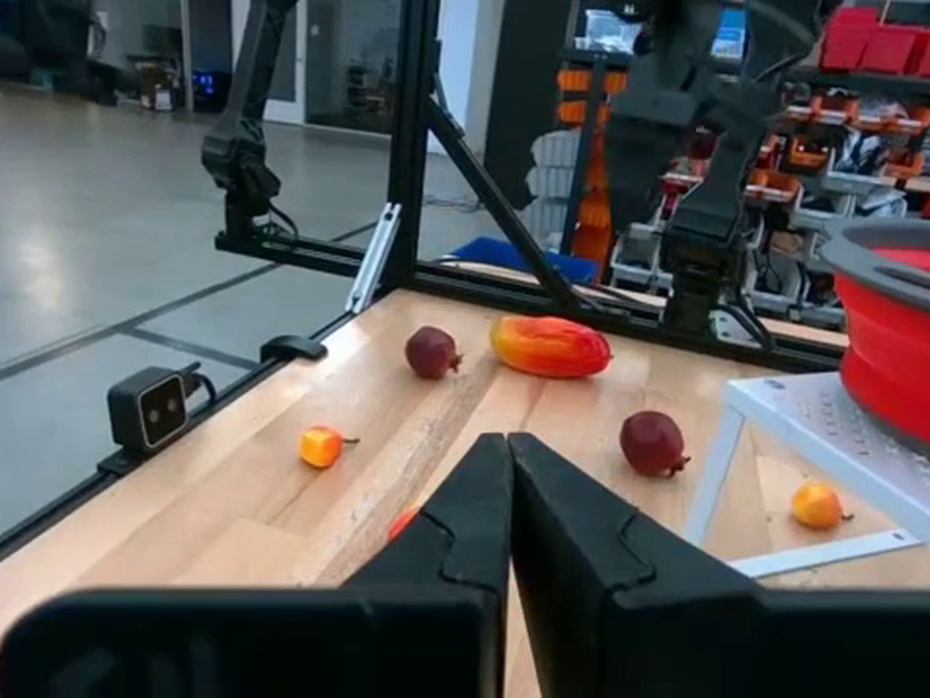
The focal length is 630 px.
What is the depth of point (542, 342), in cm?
61.7
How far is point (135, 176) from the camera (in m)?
4.873
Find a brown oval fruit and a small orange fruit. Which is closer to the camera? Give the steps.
Brown oval fruit: at (431, 355), depth: about 58.7 cm
Small orange fruit: at (817, 504), depth: about 44.0 cm
Depths: 44.0 < 58.7
Closer to the camera: small orange fruit
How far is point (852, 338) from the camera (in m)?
0.294
